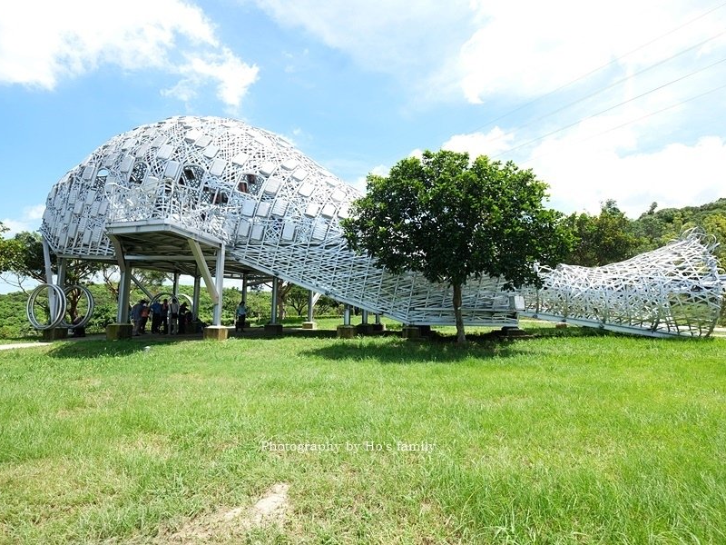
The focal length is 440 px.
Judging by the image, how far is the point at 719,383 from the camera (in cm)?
920

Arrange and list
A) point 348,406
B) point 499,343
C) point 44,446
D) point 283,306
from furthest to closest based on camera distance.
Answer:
point 283,306 > point 499,343 > point 348,406 > point 44,446

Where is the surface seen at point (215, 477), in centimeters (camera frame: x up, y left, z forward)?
(-211, 152, 461)

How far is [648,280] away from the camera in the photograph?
18.5 meters

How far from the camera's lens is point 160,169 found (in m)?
20.7

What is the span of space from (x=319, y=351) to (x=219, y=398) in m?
7.00

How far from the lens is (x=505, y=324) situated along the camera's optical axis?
20529 millimetres

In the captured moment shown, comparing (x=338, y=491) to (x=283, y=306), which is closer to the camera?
(x=338, y=491)

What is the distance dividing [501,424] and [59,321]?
22.8 metres

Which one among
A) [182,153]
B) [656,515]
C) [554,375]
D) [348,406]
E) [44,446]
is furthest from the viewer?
[182,153]

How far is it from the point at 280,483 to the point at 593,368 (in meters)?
9.69

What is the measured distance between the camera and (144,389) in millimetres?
9161

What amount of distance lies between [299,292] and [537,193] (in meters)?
34.6

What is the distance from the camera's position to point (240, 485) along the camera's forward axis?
443 cm

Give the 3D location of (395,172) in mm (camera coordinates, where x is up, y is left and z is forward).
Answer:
(3558, -1150, 15742)

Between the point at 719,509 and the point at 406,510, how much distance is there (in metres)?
2.57

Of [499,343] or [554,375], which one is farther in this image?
[499,343]

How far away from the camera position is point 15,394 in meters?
8.50

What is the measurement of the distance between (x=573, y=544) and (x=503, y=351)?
39.0 feet

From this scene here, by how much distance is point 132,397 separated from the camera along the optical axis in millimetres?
8401

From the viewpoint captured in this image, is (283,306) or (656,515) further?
(283,306)

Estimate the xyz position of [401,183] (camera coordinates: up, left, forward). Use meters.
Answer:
(3.08, -1.33, 15.26)

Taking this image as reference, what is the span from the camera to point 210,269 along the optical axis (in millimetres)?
26605
